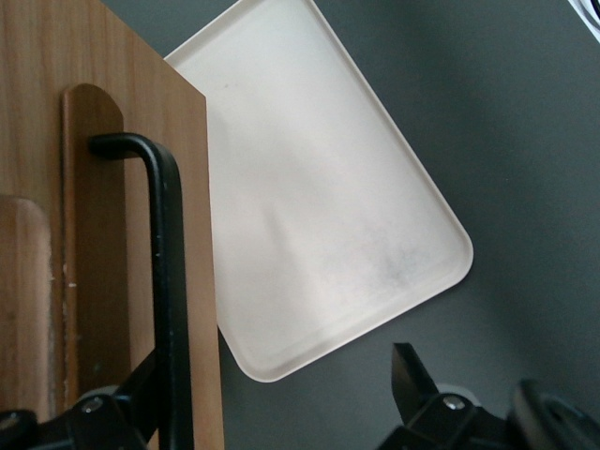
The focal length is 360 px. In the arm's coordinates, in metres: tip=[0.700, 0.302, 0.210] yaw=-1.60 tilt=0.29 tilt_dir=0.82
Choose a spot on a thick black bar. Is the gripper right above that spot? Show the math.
Thick black bar: pixel (175, 426)
Where the gripper would land: (344, 288)
Error right in the picture ≈ -0.026 m
Error up in the picture ≈ -0.016 m
Picture right, in the arm's axes = (cos(yaw), sin(yaw)) = (cos(-1.60), sin(-1.60)) = (-0.029, -1.000)
Picture up, in the arm's axes = (-sin(yaw), cos(yaw)) = (1.000, -0.029)
Move = error right * picture right + error up * picture up = -0.026 * (-0.029, -1.000) + (-0.016) * (1.000, -0.029) = (-0.015, 0.026) m
Target = tip + move = (0.700, 0.302) + (-0.015, 0.026) = (0.685, 0.328) m
Distance to move = sqrt((-0.015)^2 + 0.026^2) = 0.030 m
Lined up (within 0.02 m)? 0.030 >= 0.02, so no
